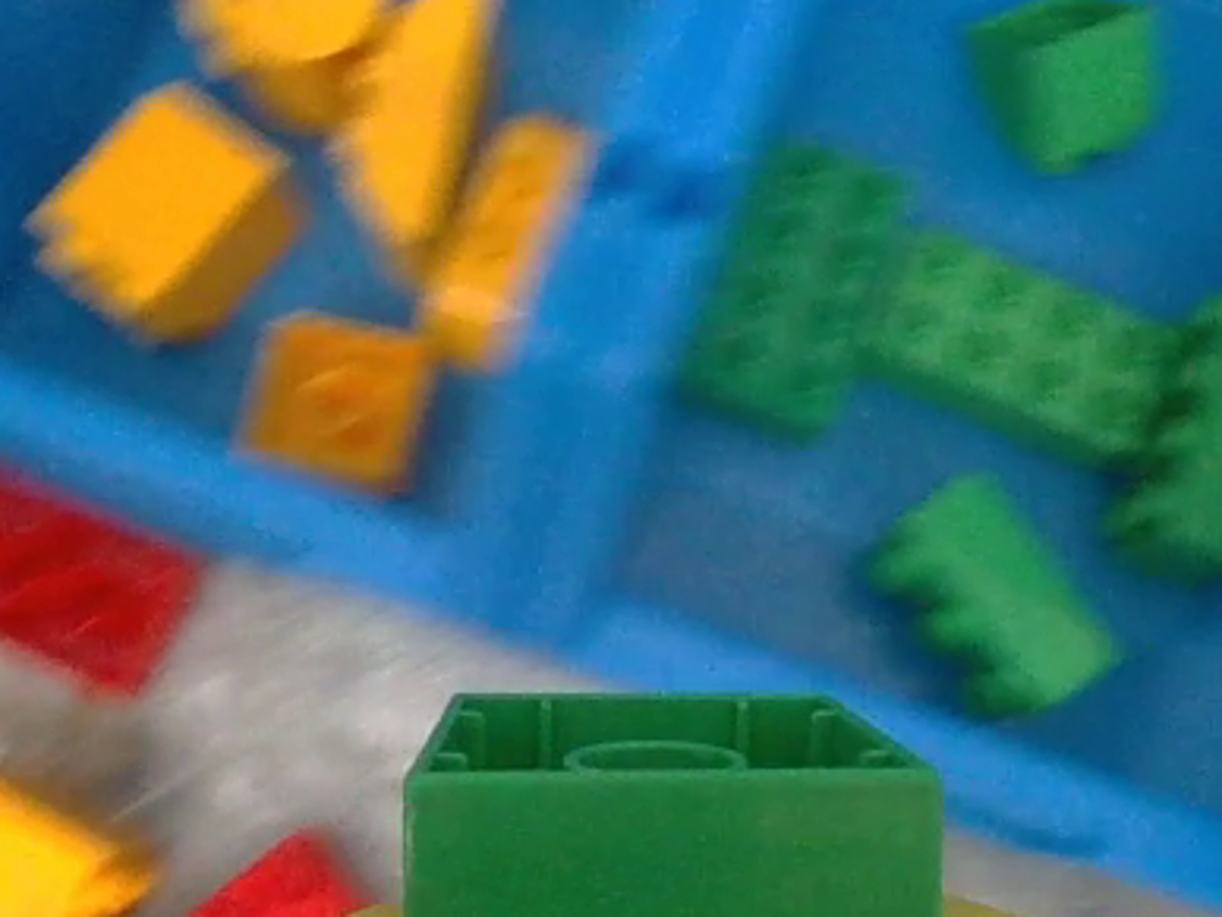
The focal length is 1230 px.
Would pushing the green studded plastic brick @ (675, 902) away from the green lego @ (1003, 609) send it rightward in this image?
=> No
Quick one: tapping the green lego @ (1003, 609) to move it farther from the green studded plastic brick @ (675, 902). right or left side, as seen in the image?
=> Left
